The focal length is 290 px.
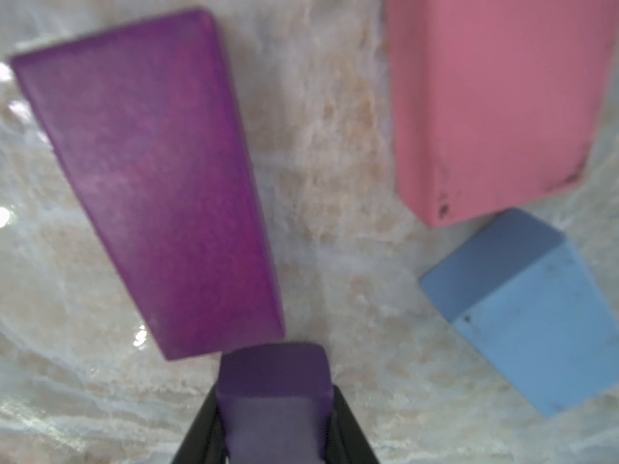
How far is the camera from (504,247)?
0.071m

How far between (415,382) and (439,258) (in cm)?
4.9

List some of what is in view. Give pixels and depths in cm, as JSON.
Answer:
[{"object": "purple block", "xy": [273, 374], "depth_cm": 7.6}]

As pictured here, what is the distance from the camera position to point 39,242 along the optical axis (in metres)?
0.062

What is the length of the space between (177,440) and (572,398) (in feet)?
0.423

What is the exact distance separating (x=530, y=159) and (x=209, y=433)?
0.088m

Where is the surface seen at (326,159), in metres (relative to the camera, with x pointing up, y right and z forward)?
(0.015, 0.003, 0.064)

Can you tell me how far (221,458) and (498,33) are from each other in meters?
0.108

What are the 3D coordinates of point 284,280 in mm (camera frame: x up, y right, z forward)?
(-12, -7, 77)

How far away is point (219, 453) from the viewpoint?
0.074m

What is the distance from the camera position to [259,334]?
0.065 m

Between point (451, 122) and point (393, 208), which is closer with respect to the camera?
point (451, 122)

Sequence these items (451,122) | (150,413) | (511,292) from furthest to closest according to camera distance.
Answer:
(150,413), (511,292), (451,122)

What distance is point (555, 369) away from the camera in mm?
88

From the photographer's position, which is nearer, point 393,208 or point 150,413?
point 393,208

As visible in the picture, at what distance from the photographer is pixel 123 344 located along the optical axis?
0.259 ft

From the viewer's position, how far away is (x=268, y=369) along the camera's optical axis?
7.7 centimetres

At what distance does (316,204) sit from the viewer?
69 mm
